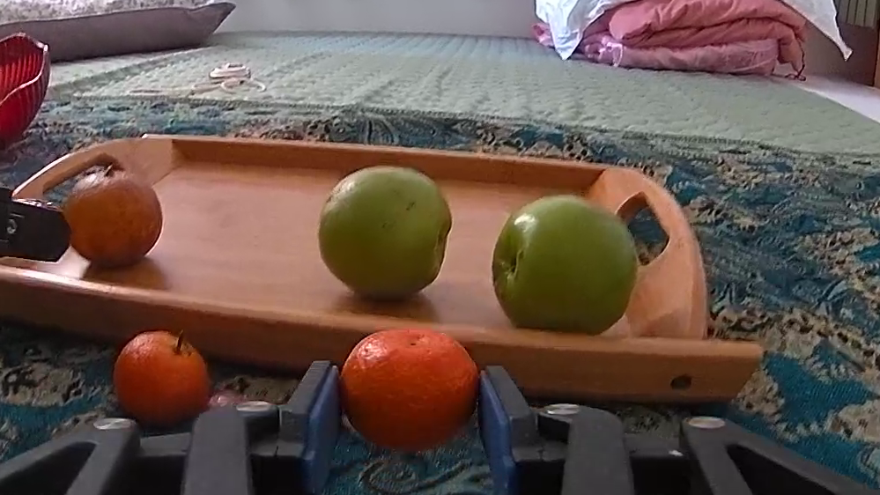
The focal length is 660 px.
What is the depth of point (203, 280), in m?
0.30
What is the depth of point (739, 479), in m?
0.07
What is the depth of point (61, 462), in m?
0.08
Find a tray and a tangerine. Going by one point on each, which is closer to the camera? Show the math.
Tray: pixel (241, 220), depth: about 37.8 cm
Tangerine: pixel (409, 387), depth: about 12.8 cm
Depths: 12.8 < 37.8
Closer to the camera: tangerine
